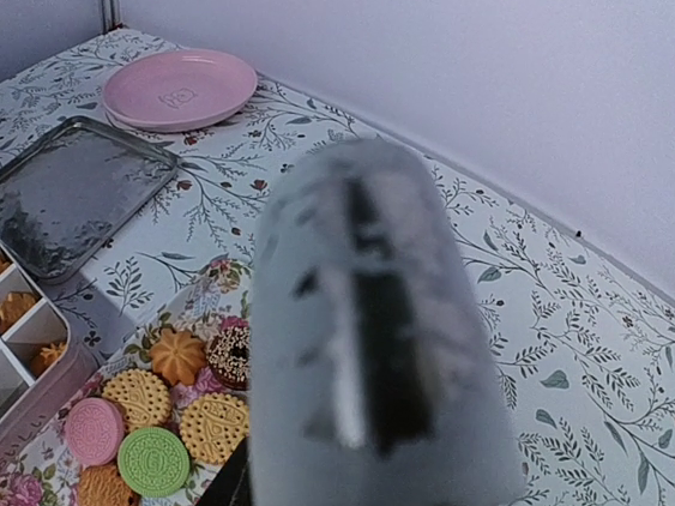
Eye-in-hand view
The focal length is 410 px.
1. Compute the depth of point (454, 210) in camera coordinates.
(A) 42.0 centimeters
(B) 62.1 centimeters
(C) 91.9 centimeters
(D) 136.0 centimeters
(A)
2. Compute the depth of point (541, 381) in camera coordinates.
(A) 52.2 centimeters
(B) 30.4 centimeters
(B)
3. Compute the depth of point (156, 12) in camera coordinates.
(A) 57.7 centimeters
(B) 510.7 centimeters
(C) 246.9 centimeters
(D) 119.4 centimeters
(A)
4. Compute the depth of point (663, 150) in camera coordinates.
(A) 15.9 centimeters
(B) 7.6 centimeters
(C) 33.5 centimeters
(C)
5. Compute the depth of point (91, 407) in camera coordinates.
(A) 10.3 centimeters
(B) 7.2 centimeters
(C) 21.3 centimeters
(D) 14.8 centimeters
(C)
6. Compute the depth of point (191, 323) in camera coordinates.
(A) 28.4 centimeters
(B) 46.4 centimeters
(A)
